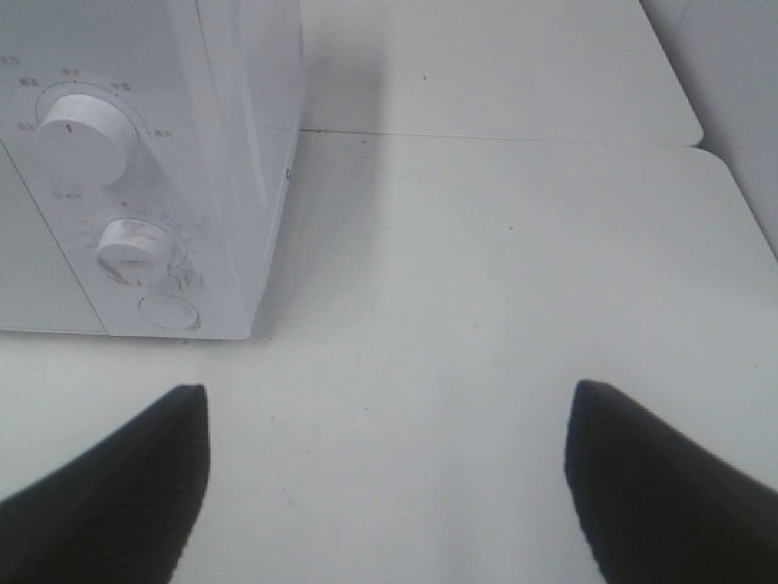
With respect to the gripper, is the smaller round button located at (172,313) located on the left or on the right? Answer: left
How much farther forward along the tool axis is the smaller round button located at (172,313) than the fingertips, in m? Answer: 0.242
